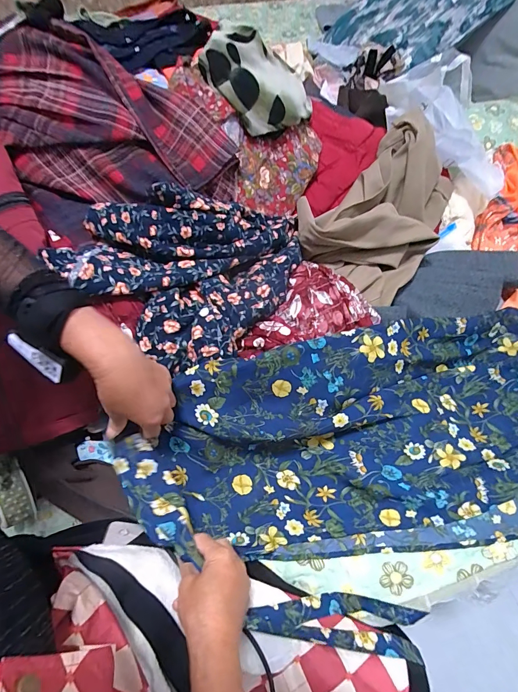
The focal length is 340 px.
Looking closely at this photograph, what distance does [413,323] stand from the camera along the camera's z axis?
551 mm

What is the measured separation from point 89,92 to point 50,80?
0.051m

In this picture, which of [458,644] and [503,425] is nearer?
[503,425]

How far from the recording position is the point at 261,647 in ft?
1.132

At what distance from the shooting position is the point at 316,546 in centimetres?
47.1

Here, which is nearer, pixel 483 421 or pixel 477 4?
pixel 483 421

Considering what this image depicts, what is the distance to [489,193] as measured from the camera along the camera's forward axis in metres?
0.645

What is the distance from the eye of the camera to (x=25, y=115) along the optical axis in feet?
1.666

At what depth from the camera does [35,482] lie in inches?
20.11

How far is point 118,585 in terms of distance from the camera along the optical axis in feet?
1.102

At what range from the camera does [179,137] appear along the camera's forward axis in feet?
1.826

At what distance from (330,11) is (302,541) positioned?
1.762m

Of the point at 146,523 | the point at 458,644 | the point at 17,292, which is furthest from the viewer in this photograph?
the point at 458,644

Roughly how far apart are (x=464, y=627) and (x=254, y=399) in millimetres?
837

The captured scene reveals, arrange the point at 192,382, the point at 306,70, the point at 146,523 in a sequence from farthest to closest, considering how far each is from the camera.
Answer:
the point at 306,70 > the point at 192,382 > the point at 146,523

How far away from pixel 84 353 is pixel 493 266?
2.219 feet

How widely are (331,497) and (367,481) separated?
0.059m

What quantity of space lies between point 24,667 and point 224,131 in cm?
64.8

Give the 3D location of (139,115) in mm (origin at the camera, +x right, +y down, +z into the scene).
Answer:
(-184, -355, 561)

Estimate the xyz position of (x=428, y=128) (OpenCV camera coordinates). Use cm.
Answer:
(28.7, -36.1, 58.9)

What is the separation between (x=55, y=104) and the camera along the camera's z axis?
51.9 cm

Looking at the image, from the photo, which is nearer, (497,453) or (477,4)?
(497,453)

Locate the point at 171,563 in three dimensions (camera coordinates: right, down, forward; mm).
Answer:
(-98, 247, 378)
